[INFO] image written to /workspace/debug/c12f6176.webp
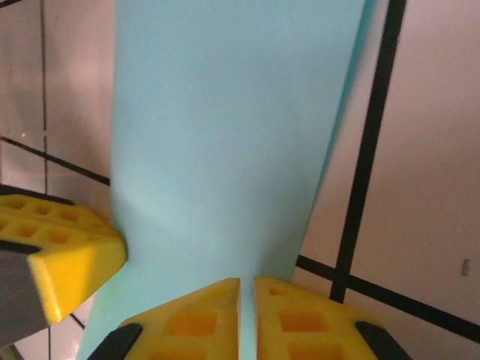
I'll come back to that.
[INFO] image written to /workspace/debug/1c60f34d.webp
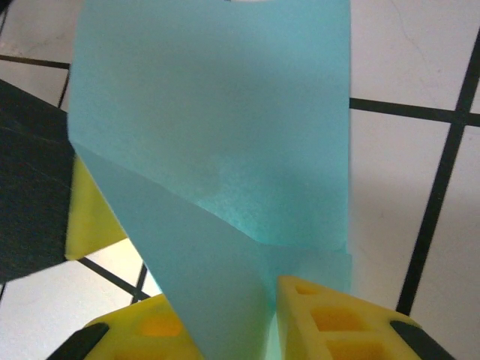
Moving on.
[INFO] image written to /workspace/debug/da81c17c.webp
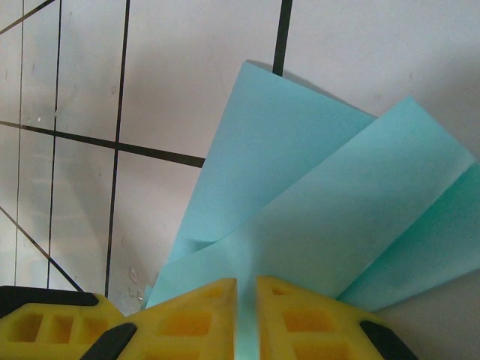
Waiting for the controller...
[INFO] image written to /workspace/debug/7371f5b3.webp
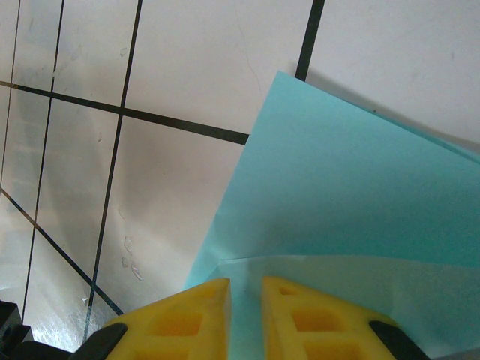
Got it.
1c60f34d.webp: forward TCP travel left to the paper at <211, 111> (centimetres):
5.5
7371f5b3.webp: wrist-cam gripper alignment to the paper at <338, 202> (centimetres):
right by 2.5, up by 3.1
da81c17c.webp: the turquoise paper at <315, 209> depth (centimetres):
8.4
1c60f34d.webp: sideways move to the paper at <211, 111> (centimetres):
left by 1.4
